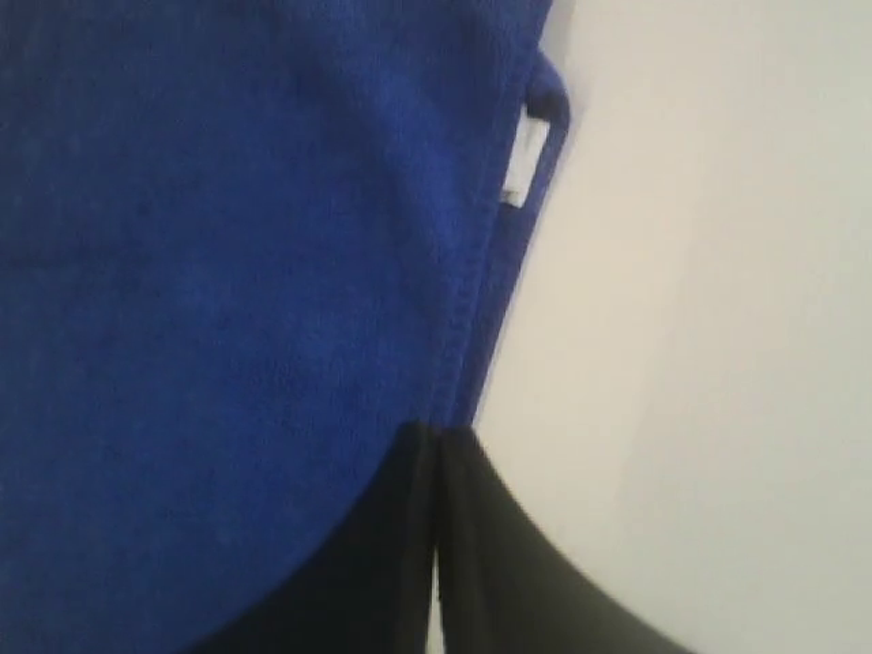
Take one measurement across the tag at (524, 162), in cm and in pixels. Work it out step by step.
Real size ≈ 2.5 cm
Edges: (514, 204), (535, 119)
Size in the image = √((535 - 514)² + (204 - 119)²) = 88 px
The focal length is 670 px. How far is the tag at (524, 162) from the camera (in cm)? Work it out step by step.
Distance from the camera = focal length · real size / size in the image = 670 · 2.5 / 88 = 19.0 cm
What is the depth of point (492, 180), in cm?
18.8
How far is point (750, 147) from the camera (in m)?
0.186
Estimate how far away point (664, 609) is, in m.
0.183
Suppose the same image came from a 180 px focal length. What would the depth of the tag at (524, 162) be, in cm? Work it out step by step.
Distance from the camera = focal length · real size / size in the image = 180 · 2.5 / 88 = 5.1 cm
